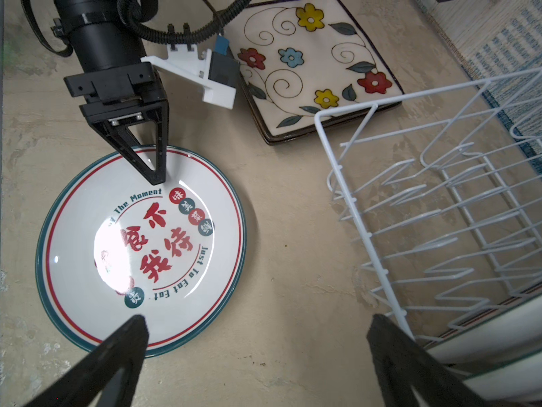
1. Quick one: depth of point (39, 355)?
A. 20.2 centimetres
B. 87.5 centimetres
C. 42.1 centimetres
A
2. Which one is deeper in the image, the dish rack @ (464, 212) or the round white plate @ (141, 246)?
A. the dish rack
B. the round white plate
A
3. Need the farther of point (340, 340) and the square flowered plate @ (309, 63) from the camera.
A. the square flowered plate @ (309, 63)
B. point (340, 340)
A
4. Relative to the camera, is point (208, 63) nearer than point (409, 175)?
A. No
B. Yes
B
5. does point (65, 251) sit closer to the lens than point (451, 299) does
A. No
B. Yes
B
6. How much distance separates the camera from point (200, 234)?
A. 15.4 centimetres
B. 26.0 centimetres
C. 9.1 centimetres
D. 44.0 centimetres
B
7. Could you tell me how far apart the square flowered plate @ (309, 63) and the dish rack @ (464, 212) really are?
A. 29.4 centimetres
B. 18.2 centimetres
A
